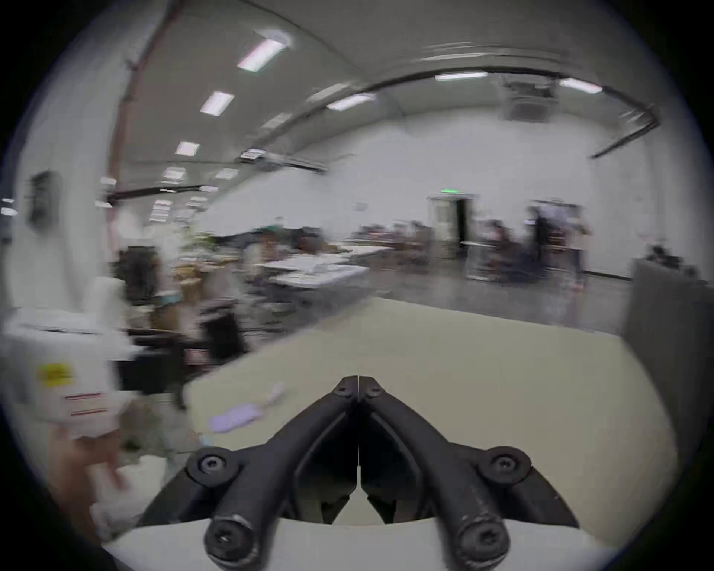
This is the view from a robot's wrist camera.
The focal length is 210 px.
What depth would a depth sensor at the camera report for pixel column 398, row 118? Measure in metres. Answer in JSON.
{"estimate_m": 5.55}
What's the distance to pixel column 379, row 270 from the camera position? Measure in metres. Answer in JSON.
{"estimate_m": 5.47}
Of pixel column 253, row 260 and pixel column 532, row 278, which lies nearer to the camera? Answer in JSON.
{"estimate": "pixel column 253, row 260"}
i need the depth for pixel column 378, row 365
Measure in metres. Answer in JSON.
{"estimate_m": 0.84}
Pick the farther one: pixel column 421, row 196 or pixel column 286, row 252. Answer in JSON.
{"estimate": "pixel column 421, row 196"}
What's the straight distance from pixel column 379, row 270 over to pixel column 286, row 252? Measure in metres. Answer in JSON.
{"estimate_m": 3.44}
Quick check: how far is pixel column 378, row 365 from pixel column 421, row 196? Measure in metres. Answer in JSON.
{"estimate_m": 7.07}
